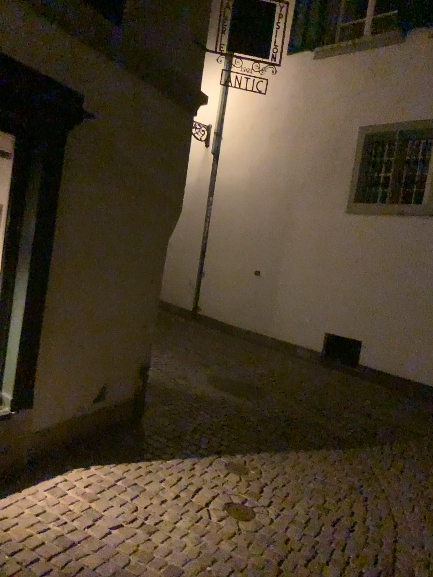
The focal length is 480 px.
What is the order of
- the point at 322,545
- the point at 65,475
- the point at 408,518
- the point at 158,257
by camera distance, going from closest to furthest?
the point at 322,545
the point at 65,475
the point at 408,518
the point at 158,257

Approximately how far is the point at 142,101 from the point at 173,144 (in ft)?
1.80

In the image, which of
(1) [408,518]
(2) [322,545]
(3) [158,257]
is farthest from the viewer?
(3) [158,257]

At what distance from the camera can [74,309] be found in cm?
346

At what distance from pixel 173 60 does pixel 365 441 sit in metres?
3.87

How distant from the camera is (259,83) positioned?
4.51 m

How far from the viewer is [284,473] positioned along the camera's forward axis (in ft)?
12.2

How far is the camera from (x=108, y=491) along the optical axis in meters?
3.02

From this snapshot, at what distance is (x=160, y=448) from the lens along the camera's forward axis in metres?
3.77

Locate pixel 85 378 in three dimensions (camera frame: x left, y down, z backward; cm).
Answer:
(99, 73, -367)

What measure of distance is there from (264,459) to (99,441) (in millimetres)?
1314

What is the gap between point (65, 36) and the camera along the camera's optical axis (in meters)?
2.99

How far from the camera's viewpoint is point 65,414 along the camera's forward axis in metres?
3.51

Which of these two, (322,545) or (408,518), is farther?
(408,518)

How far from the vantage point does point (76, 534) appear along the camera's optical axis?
256 centimetres

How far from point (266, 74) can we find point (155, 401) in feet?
10.8

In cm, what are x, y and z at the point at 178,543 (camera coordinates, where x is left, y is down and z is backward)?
(21, 143, -265)

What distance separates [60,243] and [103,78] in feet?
3.87

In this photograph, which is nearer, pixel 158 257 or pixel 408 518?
pixel 408 518

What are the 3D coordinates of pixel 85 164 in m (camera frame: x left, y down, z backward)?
(0.90, -0.81, -3.33)

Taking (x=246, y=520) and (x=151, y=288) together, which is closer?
(x=246, y=520)

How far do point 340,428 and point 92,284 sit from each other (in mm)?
2948

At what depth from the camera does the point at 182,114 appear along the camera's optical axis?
4.24 m
